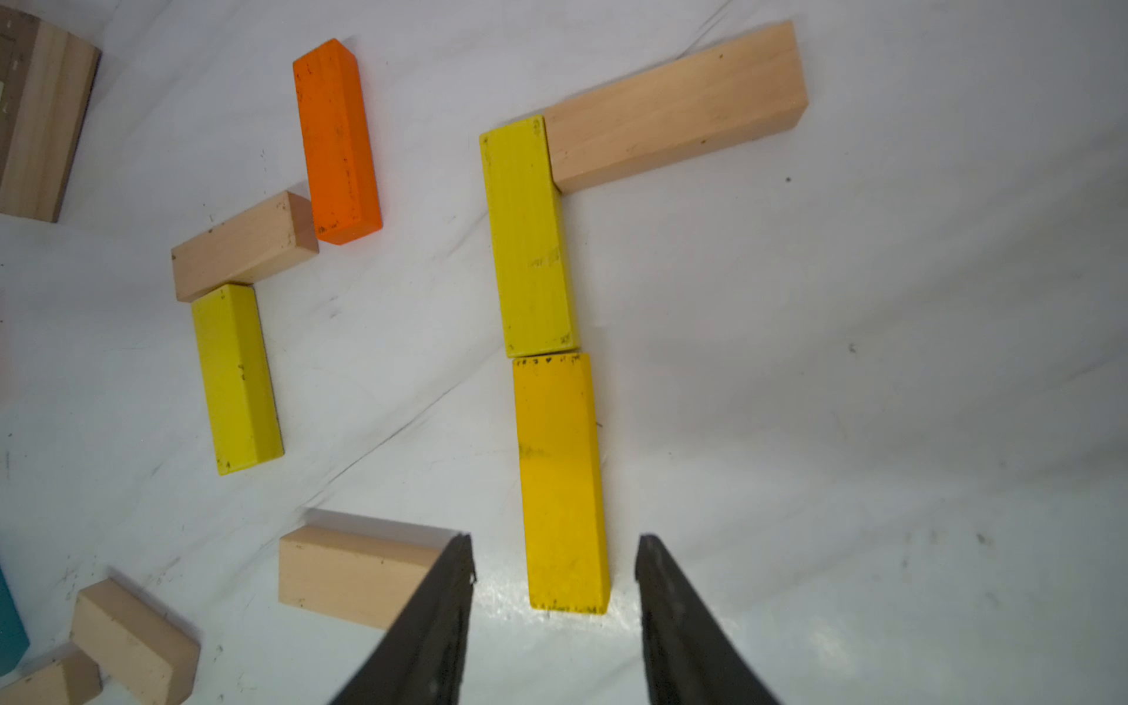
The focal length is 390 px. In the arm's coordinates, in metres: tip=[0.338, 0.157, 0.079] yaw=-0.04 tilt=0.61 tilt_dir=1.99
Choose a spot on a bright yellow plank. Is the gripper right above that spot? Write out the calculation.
Bright yellow plank: at (530, 255)
Where the gripper would land: (594, 500)
Error right in the picture ≈ -0.025 m
Error up in the picture ≈ 0.085 m
Picture right, in the arm's axes = (cos(yaw), sin(yaw)) = (cos(-0.04), sin(-0.04)) = (0.999, -0.040)
Picture up, in the arm's axes = (-sin(yaw), cos(yaw)) = (0.040, 0.999)
Move = error right × picture right + error up × picture up = -0.025 × (0.999, -0.040) + 0.085 × (0.040, 0.999) = (-0.022, 0.086) m
Target = tip + move = (0.338, 0.157) + (-0.022, 0.086) = (0.316, 0.243) m
Length of the move = √((-0.022)² + 0.086²) = 0.089 m
Lined up (within 0.02 m)? 0.089 ≥ 0.02, so no
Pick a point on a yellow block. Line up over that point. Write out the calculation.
Yellow block: at (225, 312)
Where the gripper would land: (594, 500)
Error right in the picture ≈ -0.193 m
Error up in the picture ≈ 0.070 m
Picture right, in the arm's axes = (cos(yaw), sin(yaw)) = (cos(-0.04), sin(-0.04)) = (0.999, -0.040)
Picture up, in the arm's axes = (-sin(yaw), cos(yaw)) = (0.040, 0.999)
Move = error right × picture right + error up × picture up = -0.193 × (0.999, -0.040) + 0.070 × (0.040, 0.999) = (-0.190, 0.078) m
Target = tip + move = (0.338, 0.157) + (-0.190, 0.078) = (0.148, 0.235) m
Length of the move = √((-0.190)² + 0.078²) = 0.205 m
Already lined up (within 0.02 m)? 0.205 ≥ 0.02, so no
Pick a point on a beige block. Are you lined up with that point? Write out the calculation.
Beige block: at (143, 652)
Where the gripper would land: (594, 500)
Error right in the picture ≈ -0.248 m
Error up in the picture ≈ -0.100 m
Picture right, in the arm's axes = (cos(yaw), sin(yaw)) = (cos(-0.04), sin(-0.04)) = (0.999, -0.040)
Picture up, in the arm's axes = (-sin(yaw), cos(yaw)) = (0.040, 0.999)
Move = error right × picture right + error up × picture up = -0.248 × (0.999, -0.040) + (-0.100) × (0.040, 0.999) = (-0.252, -0.090) m
Target = tip + move = (0.338, 0.157) + (-0.252, -0.090) = (0.086, 0.067) m
Length of the move = √((-0.252)² + (-0.090)²) = 0.268 m
Lined up (within 0.02 m)? 0.268 ≥ 0.02, so no
